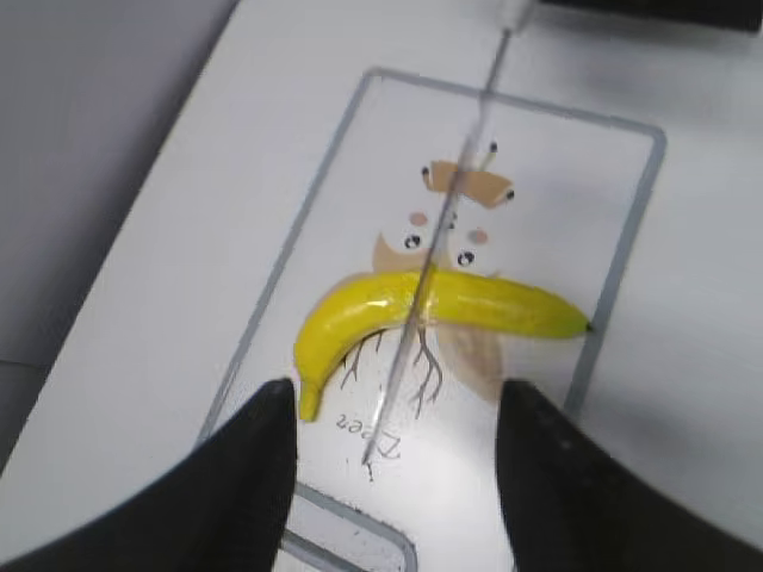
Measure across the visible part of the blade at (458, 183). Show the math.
Physical span ≈ 31.9 cm
Endpoints: (367, 462), (508, 31)
Span in the image = √((508 - 367)² + (462 - 31)²) = 453 px
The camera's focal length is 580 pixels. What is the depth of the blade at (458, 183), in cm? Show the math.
Depth = focal length · physical span / span in the image = 580 · 31.9 / 453 = 40.8 cm
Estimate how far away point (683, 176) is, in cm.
36.9
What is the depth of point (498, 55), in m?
0.428
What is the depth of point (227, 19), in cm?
53.2
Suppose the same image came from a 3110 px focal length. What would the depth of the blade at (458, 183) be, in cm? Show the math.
Depth = focal length · physical span / span in the image = 3110 · 31.9 / 453 = 219.0 cm
